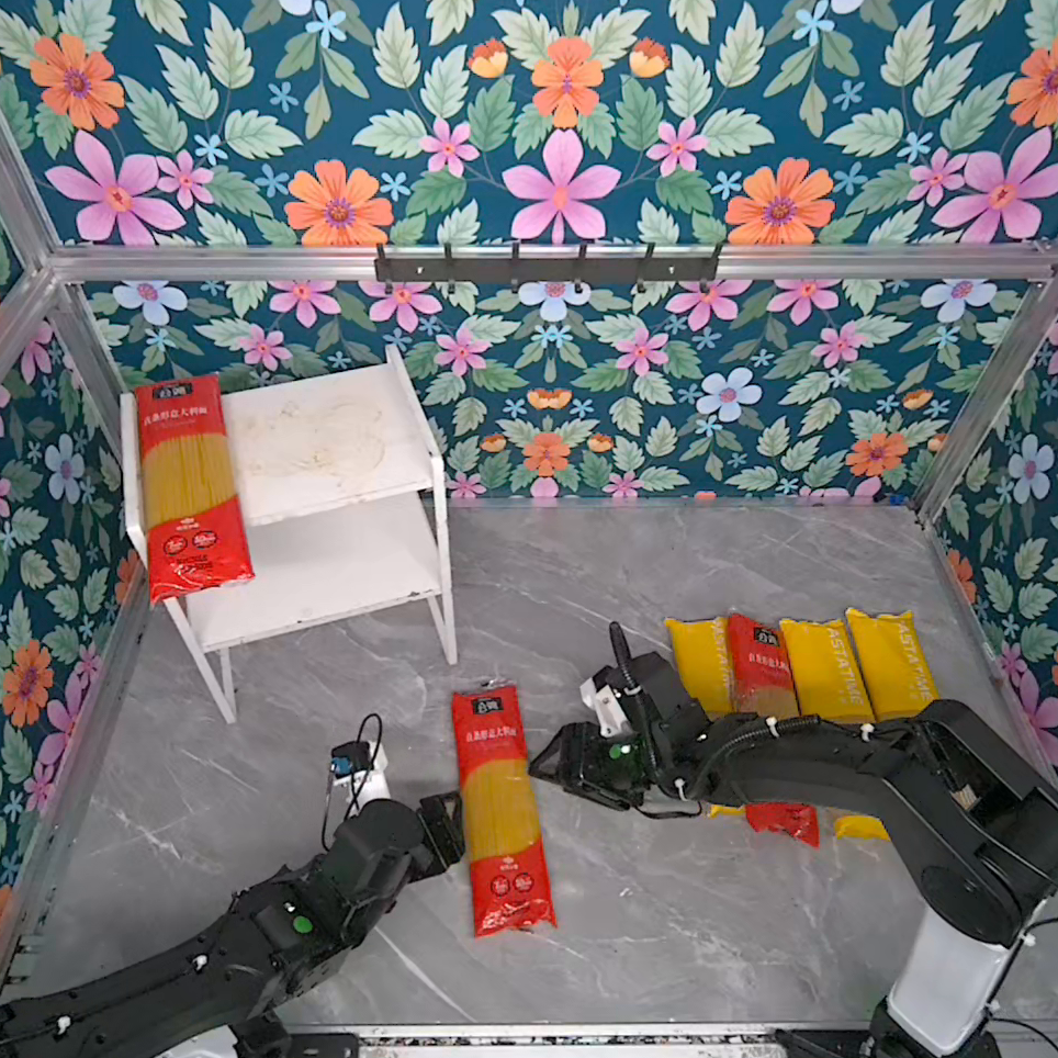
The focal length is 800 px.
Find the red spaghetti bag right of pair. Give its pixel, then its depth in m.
(194, 525), 0.721 m
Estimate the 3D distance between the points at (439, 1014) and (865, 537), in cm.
87.5
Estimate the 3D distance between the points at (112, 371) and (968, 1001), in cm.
115.8
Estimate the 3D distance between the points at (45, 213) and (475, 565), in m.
0.671
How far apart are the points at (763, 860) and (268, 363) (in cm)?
87.5
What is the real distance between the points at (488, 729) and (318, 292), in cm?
57.7
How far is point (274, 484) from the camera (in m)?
0.791
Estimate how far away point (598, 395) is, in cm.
112.5
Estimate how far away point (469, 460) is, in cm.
120.9
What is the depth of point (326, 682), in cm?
103.9
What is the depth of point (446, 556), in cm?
88.3
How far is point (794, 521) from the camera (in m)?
1.227
